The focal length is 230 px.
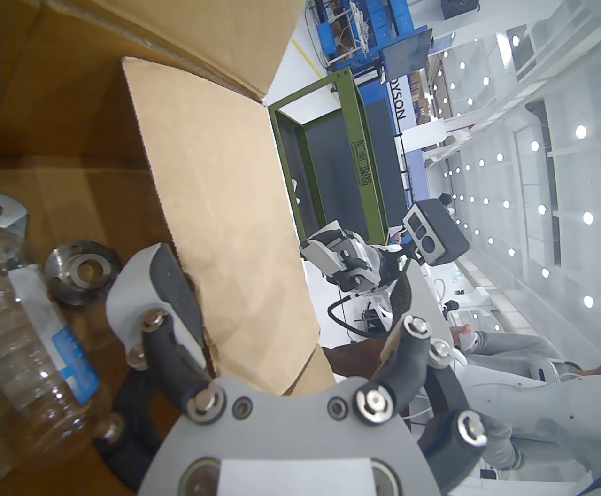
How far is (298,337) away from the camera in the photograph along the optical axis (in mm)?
197

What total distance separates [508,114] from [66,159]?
6.851 metres

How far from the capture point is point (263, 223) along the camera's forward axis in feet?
0.591

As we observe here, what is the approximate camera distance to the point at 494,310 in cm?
495.2

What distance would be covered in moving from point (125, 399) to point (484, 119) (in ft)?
22.634

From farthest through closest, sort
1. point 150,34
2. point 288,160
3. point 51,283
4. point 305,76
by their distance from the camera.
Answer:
point 305,76 → point 288,160 → point 51,283 → point 150,34

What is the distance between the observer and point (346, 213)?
4.076ft

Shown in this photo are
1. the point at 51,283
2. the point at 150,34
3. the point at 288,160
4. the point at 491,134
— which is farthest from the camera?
the point at 491,134

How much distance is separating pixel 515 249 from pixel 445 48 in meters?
4.530

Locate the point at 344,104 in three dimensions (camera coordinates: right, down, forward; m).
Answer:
(0.187, -0.518, 0.786)

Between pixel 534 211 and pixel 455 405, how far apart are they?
21.363 feet

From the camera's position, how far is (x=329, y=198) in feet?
4.121

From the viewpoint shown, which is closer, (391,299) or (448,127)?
(391,299)

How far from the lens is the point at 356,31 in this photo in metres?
3.524

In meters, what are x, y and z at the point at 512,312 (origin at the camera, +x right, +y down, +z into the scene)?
(4.889, 1.381, 4.665)

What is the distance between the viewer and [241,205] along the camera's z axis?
0.162 metres

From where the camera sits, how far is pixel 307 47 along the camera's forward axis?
10.258ft

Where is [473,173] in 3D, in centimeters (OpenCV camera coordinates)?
(486.6, -207.2, 579.3)

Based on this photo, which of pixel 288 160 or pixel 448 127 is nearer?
pixel 288 160

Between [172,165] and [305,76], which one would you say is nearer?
[172,165]

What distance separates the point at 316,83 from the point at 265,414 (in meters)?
0.989

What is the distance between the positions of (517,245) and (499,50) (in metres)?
4.064

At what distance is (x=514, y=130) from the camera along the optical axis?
14.095 ft
